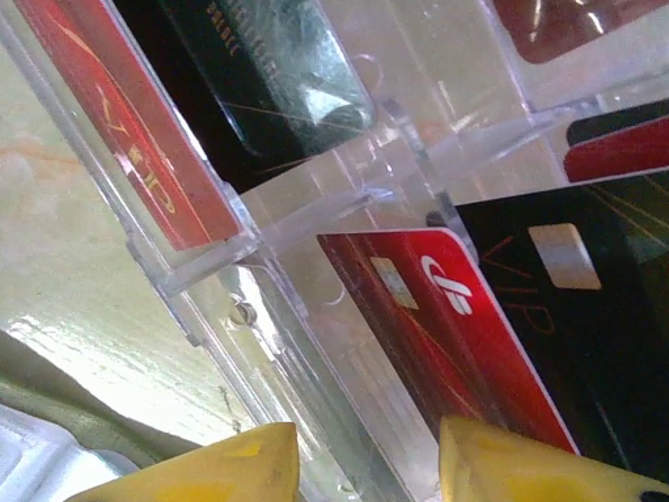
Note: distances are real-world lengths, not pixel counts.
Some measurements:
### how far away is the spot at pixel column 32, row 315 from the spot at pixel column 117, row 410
3.4 cm.

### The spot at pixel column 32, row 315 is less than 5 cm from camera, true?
No.

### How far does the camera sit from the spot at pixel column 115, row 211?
13.2 cm.

